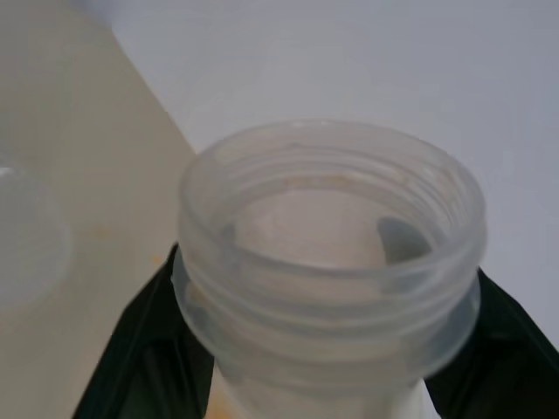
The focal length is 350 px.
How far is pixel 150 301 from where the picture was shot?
6.7 cm

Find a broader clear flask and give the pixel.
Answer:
(332, 261)

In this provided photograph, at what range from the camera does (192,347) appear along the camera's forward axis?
6.7 cm

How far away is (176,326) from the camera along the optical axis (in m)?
0.06
